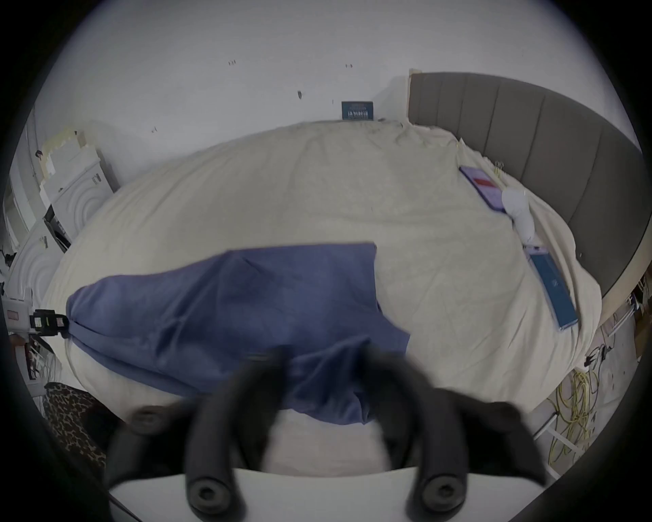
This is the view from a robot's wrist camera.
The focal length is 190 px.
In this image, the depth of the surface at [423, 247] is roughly 0.22 m.
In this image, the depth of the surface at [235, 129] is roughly 0.87 m.
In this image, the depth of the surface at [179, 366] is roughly 0.11 m.
